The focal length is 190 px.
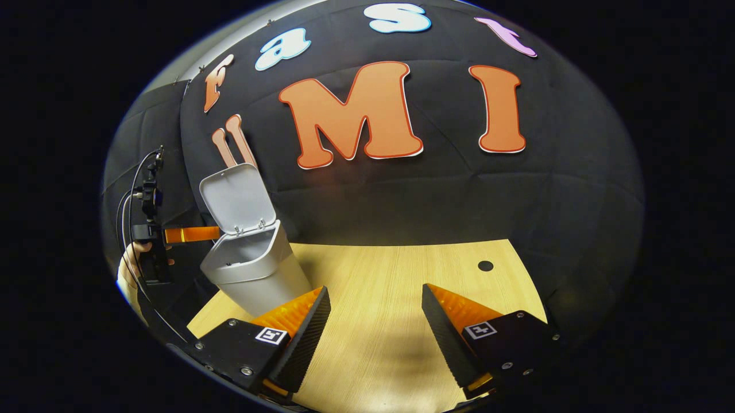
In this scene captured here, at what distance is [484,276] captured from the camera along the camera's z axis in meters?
0.449

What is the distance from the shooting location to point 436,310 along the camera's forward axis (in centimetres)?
10.7

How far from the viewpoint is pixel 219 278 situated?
0.263 m

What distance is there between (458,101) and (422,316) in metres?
0.603

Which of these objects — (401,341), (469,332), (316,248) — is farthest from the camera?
(316,248)

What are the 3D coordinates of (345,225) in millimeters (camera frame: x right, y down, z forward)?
(-77, 51, 643)

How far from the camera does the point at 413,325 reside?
0.360 metres

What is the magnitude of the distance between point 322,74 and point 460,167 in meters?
0.464

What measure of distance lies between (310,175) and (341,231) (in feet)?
0.834

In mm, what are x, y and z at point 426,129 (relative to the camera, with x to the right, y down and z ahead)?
(141, -229, 400)

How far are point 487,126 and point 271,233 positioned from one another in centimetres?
65.8

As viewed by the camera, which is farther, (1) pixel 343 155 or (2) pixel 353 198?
(2) pixel 353 198

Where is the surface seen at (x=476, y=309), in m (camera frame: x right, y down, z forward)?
(0.069, 0.070, 0.090)

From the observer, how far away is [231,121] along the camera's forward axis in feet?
1.462

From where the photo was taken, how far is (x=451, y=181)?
472 mm

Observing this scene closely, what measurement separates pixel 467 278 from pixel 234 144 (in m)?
0.921

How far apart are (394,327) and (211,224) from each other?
1.042 meters

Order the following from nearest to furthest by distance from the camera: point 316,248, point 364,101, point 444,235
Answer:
point 364,101 → point 444,235 → point 316,248

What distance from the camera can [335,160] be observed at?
1.616 ft

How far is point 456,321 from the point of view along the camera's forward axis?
8.2 centimetres

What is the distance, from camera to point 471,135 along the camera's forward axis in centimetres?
38.1

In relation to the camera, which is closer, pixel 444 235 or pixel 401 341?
pixel 401 341

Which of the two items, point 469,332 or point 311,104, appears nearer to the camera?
point 469,332
